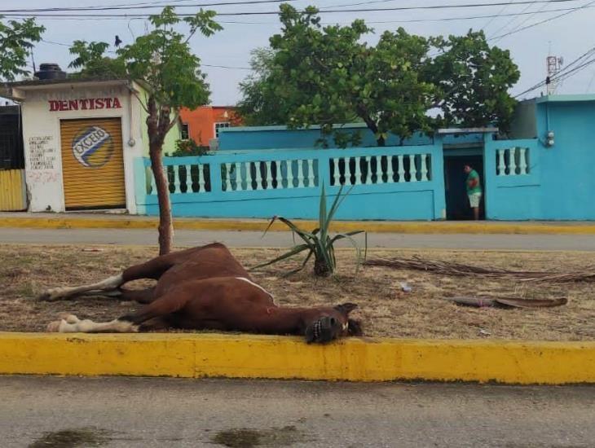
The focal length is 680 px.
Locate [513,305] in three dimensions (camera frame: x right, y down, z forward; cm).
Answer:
(177, 66, 560)

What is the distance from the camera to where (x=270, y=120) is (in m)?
24.1

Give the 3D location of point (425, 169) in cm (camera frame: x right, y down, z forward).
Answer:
(326, -138, 1744)

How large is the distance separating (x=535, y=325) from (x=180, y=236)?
868 centimetres

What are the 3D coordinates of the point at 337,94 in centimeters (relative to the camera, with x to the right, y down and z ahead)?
(97, -316, 1669)

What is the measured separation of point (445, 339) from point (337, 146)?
14.1m

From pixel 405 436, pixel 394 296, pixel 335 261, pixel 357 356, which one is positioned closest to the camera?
pixel 405 436

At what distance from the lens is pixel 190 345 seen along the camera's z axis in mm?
4312

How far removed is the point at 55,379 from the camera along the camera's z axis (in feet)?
14.0

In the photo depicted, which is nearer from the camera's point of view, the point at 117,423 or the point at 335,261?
the point at 117,423

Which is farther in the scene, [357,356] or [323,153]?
[323,153]

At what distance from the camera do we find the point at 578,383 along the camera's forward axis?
14.2 feet

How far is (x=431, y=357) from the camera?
14.2 ft

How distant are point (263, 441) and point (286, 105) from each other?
1486 centimetres

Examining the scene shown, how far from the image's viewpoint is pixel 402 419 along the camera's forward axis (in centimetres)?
367

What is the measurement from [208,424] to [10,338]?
161cm

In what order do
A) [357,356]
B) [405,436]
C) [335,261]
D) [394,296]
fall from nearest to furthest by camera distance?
[405,436] → [357,356] → [394,296] → [335,261]

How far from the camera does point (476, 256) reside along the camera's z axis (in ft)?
28.8

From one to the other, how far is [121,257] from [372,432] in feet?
17.0

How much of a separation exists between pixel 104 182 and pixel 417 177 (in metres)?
7.92

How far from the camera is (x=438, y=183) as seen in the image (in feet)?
57.1

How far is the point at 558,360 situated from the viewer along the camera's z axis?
4.30m
